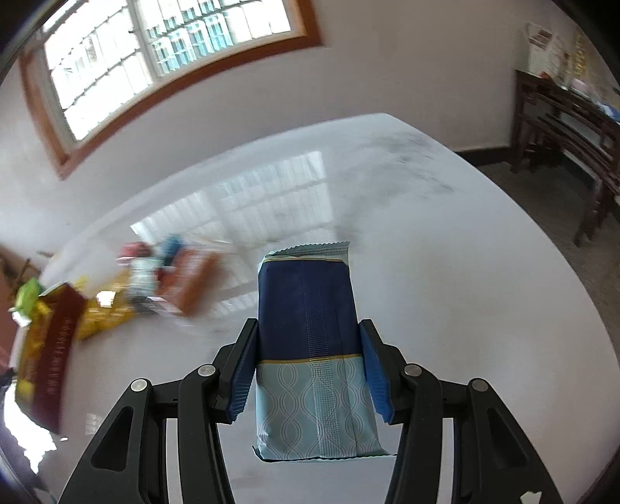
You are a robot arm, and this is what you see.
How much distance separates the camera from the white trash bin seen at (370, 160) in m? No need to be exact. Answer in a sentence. I can't spot any white trash bin.
which of point (252, 342) and point (275, 220) does the camera see from farther away
Answer in a sentence. Comparing point (275, 220) and point (252, 342), the more distant object is point (275, 220).
Along the viewing direction, how far away is point (145, 173) in m? No need to be exact. Answer in a sentence. The z-distance from the camera to point (145, 173) is 0.93 m.
The navy-and-pale-blue foil snack packet seen at (310, 341) and point (414, 214): distance in m? No need to be exact. Answer in a sentence. The distance separating the navy-and-pale-blue foil snack packet seen at (310, 341) and point (414, 214) is roughly 0.18 m.
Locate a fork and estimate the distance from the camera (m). The camera can't see the fork from here.
Camera-to-white marble table seen at (446, 291) range in m? No need to be exact. Answer in a sentence. Measured from the camera, the white marble table seen at (446, 291) is 0.16 m away.
